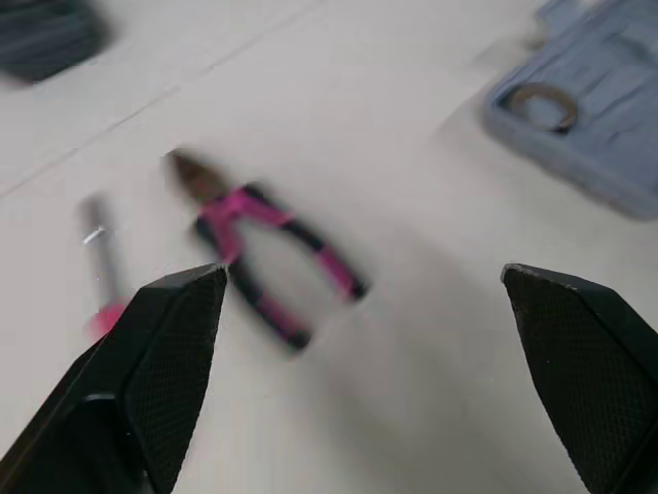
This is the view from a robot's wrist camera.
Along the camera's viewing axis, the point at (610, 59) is 10.2 in out.
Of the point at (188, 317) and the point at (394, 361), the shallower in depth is the point at (188, 317).
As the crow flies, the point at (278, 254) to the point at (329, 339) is 2.2 in.
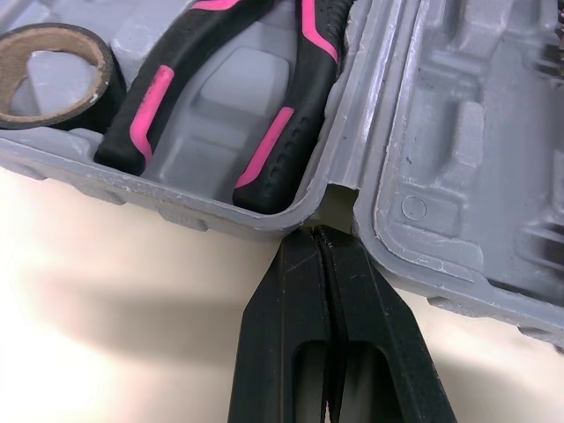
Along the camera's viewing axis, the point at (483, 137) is 4.5 in out.
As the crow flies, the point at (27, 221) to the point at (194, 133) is 2.2 in.
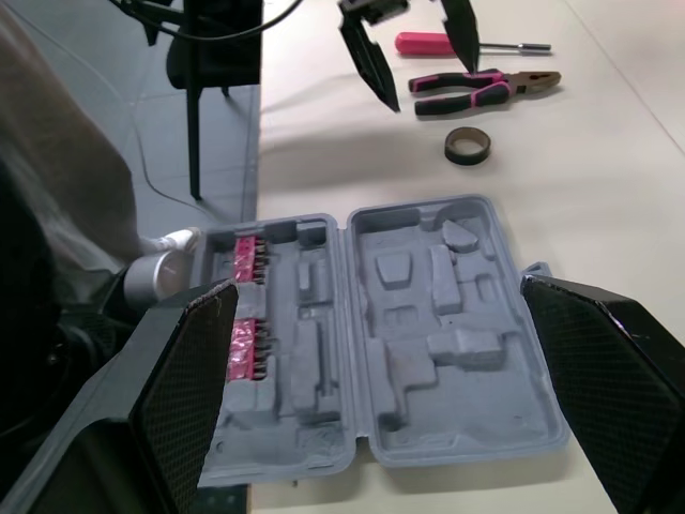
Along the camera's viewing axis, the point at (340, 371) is 10.9 in out.
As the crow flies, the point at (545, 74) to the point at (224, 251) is 14.7 in.
